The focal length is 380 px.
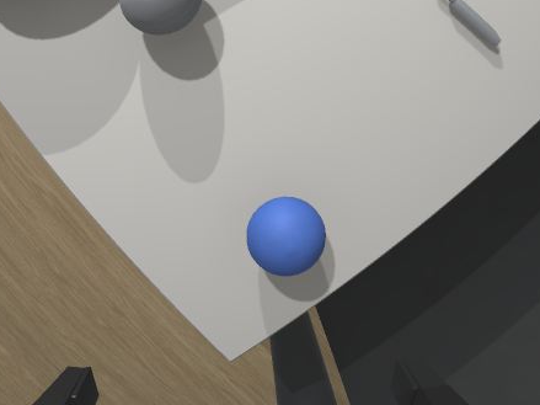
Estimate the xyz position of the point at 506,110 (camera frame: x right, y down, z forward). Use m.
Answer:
(0.159, -0.064, 0.218)

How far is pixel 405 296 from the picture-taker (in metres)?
0.602

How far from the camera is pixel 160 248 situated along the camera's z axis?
222 millimetres

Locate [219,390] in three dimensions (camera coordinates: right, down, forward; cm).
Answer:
(-15.4, 59.5, 109.5)

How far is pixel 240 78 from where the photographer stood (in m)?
0.204

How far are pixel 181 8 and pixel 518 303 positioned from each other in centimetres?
50.1

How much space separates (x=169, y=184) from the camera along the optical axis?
21.4cm

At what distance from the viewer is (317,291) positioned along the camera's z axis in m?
0.236

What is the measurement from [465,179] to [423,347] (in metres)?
0.343

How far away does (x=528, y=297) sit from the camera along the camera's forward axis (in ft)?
1.352

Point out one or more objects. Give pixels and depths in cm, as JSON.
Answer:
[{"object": "ball", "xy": [285, 236], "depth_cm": 18.2}, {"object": "plug", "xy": [471, 17], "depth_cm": 19.5}]

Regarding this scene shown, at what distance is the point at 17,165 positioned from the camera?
892 millimetres

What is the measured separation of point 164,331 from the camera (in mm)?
1033
